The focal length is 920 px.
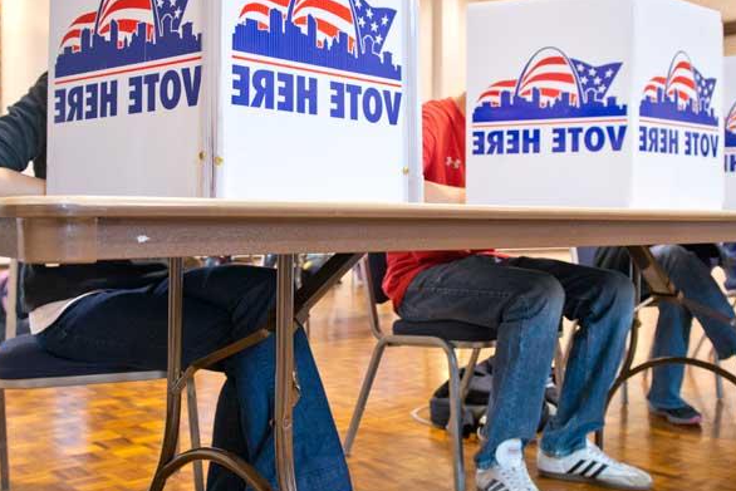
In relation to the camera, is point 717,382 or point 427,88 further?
point 427,88

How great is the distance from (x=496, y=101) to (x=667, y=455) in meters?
0.96

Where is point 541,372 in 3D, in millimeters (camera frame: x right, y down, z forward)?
(314, 229, 1675)

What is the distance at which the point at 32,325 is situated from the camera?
4.65ft

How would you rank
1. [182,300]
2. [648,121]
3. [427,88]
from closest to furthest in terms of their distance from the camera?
1. [182,300]
2. [648,121]
3. [427,88]

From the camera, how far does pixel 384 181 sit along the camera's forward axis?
111cm

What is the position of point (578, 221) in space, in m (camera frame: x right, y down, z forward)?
(0.25, -0.03, 1.11)

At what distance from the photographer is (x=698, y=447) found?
7.16 feet

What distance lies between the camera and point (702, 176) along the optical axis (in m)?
1.72

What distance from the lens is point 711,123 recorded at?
5.78 ft

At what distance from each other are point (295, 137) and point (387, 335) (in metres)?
0.97

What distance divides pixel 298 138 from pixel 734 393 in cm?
222

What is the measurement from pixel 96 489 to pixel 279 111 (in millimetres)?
1082

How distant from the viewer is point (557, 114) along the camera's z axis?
5.37ft

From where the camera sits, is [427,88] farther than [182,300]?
Yes

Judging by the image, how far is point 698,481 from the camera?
1.89 m

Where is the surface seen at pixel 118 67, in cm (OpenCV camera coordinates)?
(-29, -21, 105)

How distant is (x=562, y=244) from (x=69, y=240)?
627 millimetres

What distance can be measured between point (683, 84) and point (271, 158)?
0.98m

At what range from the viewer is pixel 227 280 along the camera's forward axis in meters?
1.33

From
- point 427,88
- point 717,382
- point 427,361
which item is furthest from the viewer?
point 427,88

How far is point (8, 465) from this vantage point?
176 cm

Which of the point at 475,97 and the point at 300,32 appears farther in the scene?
the point at 475,97
